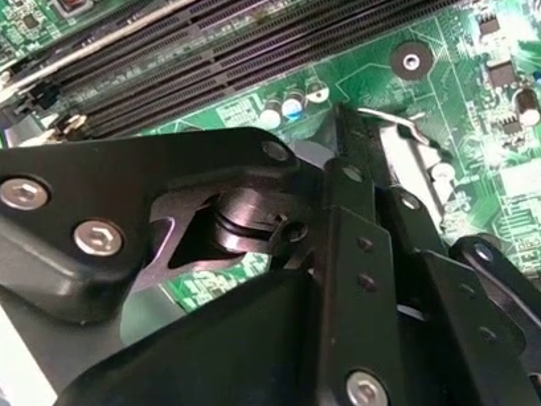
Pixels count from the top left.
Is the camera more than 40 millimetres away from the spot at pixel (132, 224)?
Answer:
yep
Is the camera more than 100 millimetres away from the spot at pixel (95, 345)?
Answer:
nope
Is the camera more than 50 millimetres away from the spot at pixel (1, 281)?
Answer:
yep
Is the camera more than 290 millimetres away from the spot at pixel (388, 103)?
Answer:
nope
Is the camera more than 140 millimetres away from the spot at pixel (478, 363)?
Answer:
nope
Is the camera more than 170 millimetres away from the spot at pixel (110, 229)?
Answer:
nope
